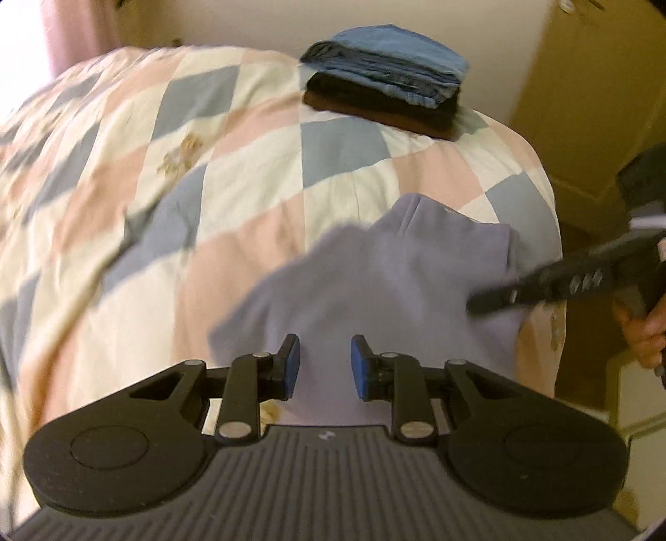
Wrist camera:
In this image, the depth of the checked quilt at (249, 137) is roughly 0.399 m.
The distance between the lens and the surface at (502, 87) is 1.080 m.
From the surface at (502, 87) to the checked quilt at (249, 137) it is 1.302 m.
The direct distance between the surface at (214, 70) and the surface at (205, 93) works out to 0.072 m.
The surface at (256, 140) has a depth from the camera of 0.393 m.
